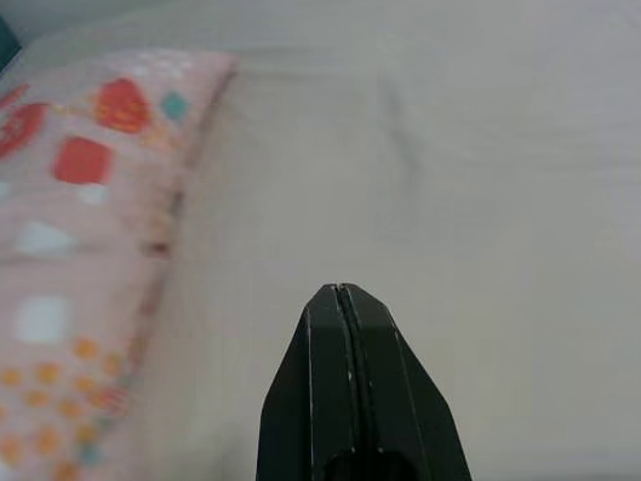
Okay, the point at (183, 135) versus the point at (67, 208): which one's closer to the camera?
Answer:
The point at (67, 208)
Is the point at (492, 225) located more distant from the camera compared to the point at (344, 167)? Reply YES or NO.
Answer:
NO
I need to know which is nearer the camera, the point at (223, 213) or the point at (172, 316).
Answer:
The point at (172, 316)
